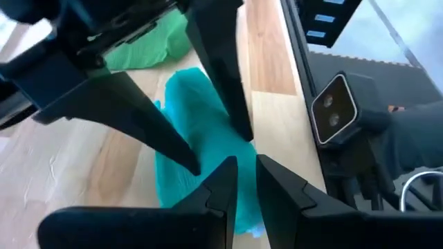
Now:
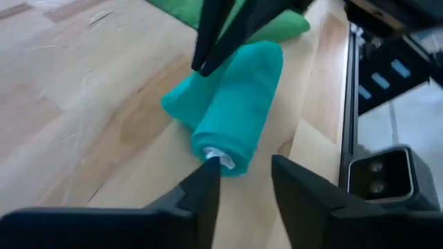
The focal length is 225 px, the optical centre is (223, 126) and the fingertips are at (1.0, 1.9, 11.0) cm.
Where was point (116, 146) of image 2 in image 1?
[101, 205]
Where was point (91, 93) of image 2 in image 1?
[63, 176]
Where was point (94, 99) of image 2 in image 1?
[67, 179]
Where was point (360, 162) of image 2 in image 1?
[317, 101]
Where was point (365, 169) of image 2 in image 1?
[322, 106]
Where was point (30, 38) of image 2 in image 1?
out of view
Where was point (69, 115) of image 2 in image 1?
[54, 203]
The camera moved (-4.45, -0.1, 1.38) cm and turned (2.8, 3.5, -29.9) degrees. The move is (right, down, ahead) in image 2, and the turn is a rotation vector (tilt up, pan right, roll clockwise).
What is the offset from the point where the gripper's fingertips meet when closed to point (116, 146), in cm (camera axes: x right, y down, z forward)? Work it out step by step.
Same point in image 1: (101, 205)
Lens distortion: small
With the camera's turn undone = (101, 205) rotated by (-2.8, -3.5, 29.9) degrees = (54, 141)
Shift in x = 54 − 116 = -62 px
Pixels from centre = 54 − 223 = -169 px
Depth = (focal length × move right − pixels from centre × move ahead) ÷ shift = (225 × (-4.45) − (-169) × 1.38) ÷ (-62) = (-1001.25 − (-233.22)) ÷ (-62) = -768.03 ÷ (-62) = 12.4 cm
Right of the camera = (x − centre x) × depth ÷ focal length = (116 − 223) × 12.4 ÷ 225 = -5.9 cm
Down from the camera = (y − centre y) × depth ÷ focal length = (146 − 126) × 12.4 ÷ 225 = 1.1 cm
From the fingertips = (right, down, depth) − fingertips = (-5.9, 1.1, 12.4) − (1.0, 1.9, 11.0) = (-6.9, -0.8, 1.4) cm
Would the fingertips close on that exact spot? no
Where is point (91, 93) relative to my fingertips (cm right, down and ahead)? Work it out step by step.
Same point in image 1: (63, 176)
Lens distortion: small
With the camera's turn undone = (63, 176) rotated by (-2.8, -3.5, 29.9) degrees = (35, 95)
Shift in x = 35 − 91 = -56 px
Pixels from centre = 35 − 223 = -188 px
Depth = (focal length × move right − pixels from centre × move ahead) ÷ shift = (225 × (-4.45) − (-188) × 1.38) ÷ (-56) = (-1001.25 − (-259.44)) ÷ (-56) = -741.81 ÷ (-56) = 13.2 cm
Right of the camera = (x − centre x) × depth ÷ focal length = (91 − 223) × 13.2 ÷ 225 = -7.7 cm
Down from the camera = (y − centre y) × depth ÷ focal length = (93 − 126) × 13.2 ÷ 225 = -1.9 cm
From the fingertips = (right, down, depth) − fingertips = (-7.7, -1.9, 13.2) − (1.0, 1.9, 11.0) = (-8.7, -3.8, 2.2) cm
Would the fingertips close on that exact spot? no
